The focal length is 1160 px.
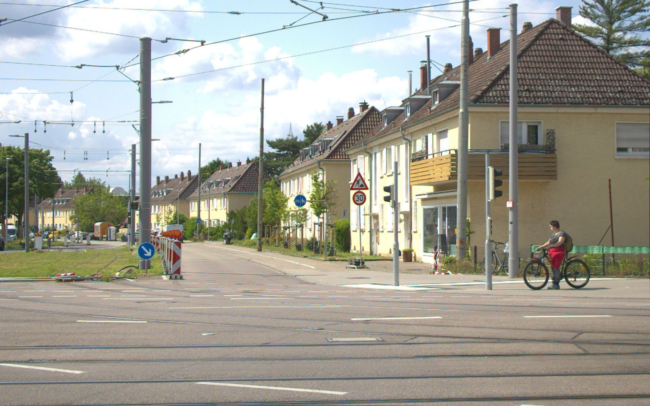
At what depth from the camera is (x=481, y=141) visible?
4500 cm

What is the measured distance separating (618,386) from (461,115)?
37.3 metres

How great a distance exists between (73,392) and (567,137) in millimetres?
37543

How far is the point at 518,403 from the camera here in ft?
31.0

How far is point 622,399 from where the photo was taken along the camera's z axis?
376 inches

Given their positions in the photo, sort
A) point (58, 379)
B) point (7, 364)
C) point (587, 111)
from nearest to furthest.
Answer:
point (58, 379) → point (7, 364) → point (587, 111)

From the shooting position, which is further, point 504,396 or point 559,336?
point 559,336

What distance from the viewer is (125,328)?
16.1 meters

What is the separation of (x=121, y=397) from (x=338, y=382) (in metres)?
2.09

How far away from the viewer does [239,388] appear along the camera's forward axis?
10.2m

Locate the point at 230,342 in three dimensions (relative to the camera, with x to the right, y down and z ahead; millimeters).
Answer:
(-1142, 1752, 14252)

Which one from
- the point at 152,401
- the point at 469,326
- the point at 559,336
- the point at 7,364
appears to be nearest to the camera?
the point at 152,401

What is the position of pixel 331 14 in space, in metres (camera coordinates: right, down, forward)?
(0.18, -3.56, 22.54)

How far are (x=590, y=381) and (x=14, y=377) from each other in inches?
211

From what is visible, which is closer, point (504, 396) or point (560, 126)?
point (504, 396)

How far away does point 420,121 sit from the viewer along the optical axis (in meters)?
57.7

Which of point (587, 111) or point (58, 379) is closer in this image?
point (58, 379)

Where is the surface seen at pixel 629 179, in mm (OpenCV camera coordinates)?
(12094, -764, 45741)

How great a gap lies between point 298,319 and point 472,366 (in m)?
6.52

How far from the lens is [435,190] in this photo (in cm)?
5245

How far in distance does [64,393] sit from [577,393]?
4343 millimetres

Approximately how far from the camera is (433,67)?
221 ft

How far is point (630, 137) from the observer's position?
151 feet
